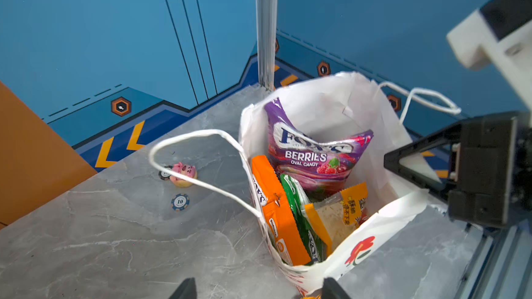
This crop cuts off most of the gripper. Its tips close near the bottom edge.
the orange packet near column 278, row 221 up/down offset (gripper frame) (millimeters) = down 68
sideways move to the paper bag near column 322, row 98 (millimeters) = right 93
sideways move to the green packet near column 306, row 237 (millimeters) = right 58
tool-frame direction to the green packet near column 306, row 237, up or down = down
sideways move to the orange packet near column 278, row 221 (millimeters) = right 25
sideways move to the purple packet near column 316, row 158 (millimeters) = right 72
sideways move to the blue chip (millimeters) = left 175
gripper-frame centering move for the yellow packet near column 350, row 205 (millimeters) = right 107, then down 49
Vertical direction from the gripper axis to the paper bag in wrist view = up
